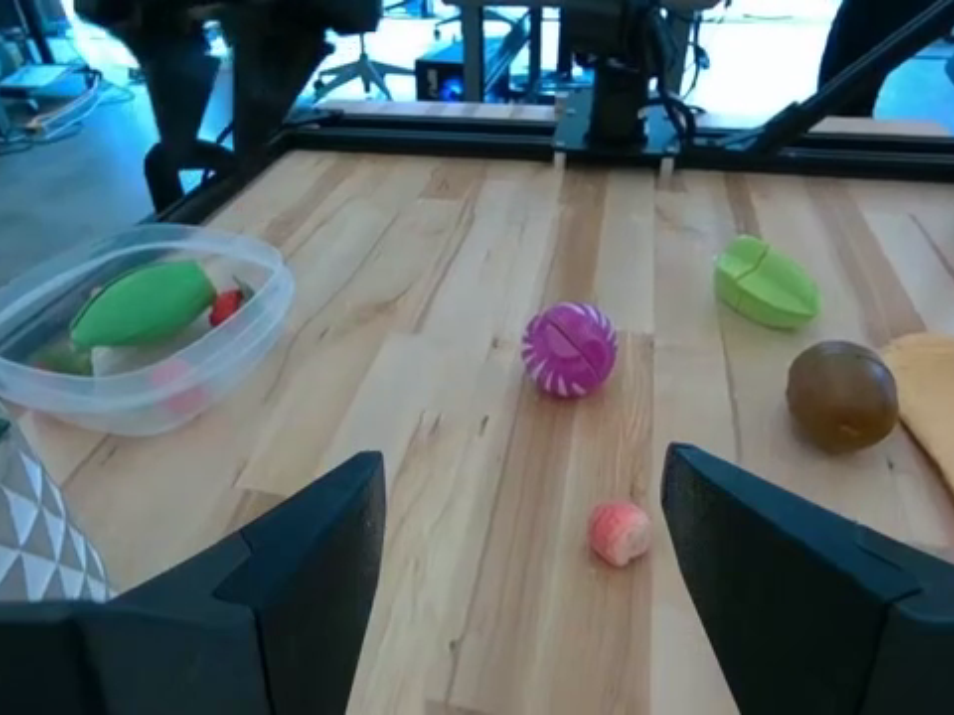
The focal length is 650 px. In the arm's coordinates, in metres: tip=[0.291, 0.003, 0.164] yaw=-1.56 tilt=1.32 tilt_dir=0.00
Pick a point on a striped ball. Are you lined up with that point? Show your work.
Striped ball: at (567, 340)
Spot straight below the gripper: below the picture
Error right in the picture ≈ 0.050 m
Error up in the picture ≈ 0.226 m
Picture right, in the arm's axes = (cos(yaw), sin(yaw)) = (cos(-1.56), sin(-1.56)) = (0.011, -1.000)
Picture up, in the arm's axes = (-sin(yaw), cos(yaw)) = (1.000, 0.011)
Move = error right × picture right + error up × picture up = 0.050 × (0.011, -1.000) + 0.226 × (1.000, 0.011) = (0.227, -0.048) m
New position = tip + move = (0.291, 0.003) + (0.227, -0.048) = (0.518, -0.045) m
Length of the move = √(0.227² + (-0.048)²) = 0.232 m
Lined up (within 0.02 m)? 0.232 ≥ 0.02, so no
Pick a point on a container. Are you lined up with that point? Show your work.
Container: at (144, 400)
Spot straight below the gripper: below the picture
Error right in the picture ≈ -0.176 m
Error up in the picture ≈ 0.187 m
Picture right, in the arm's axes = (cos(yaw), sin(yaw)) = (cos(-1.56), sin(-1.56)) = (0.011, -1.000)
Picture up, in the arm's axes = (-sin(yaw), cos(yaw)) = (1.000, 0.011)
Move = error right × picture right + error up × picture up = -0.176 × (0.011, -1.000) + 0.187 × (1.000, 0.011) = (0.185, 0.178) m
New position = tip + move = (0.291, 0.003) + (0.185, 0.178) = (0.476, 0.181) m
Length of the move = √(0.185² + 0.178²) = 0.257 m
Lined up (within 0.02 m)? 0.257 ≥ 0.02, so no
